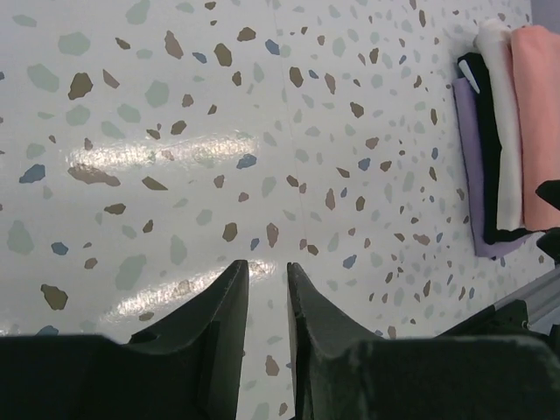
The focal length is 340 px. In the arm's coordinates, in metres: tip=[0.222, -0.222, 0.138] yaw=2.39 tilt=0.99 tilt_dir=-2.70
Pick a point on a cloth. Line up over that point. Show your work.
Cloth: at (535, 47)
Where the gripper would land: (188, 251)
Error right in the image ≈ 0.353 m
Error up in the image ≈ 0.218 m
Image right, in the arm's axes = (cos(yaw), sin(yaw)) = (cos(2.39), sin(2.39)) = (-0.731, 0.683)
Image up, in the arm's axes = (-sin(yaw), cos(yaw)) = (-0.683, -0.731)
Move = error right × image right + error up × image up = 0.353 × (-0.731, 0.683) + 0.218 × (-0.683, -0.731) = (-0.407, 0.082) m
Goal = tip + move = (0.222, -0.222) + (-0.407, 0.082) = (-0.185, -0.140) m
Distance to move = √((-0.407)² + 0.082²) = 0.415 m
Lined up before the move (within 0.02 m)? 0.415 ≥ 0.02, so no
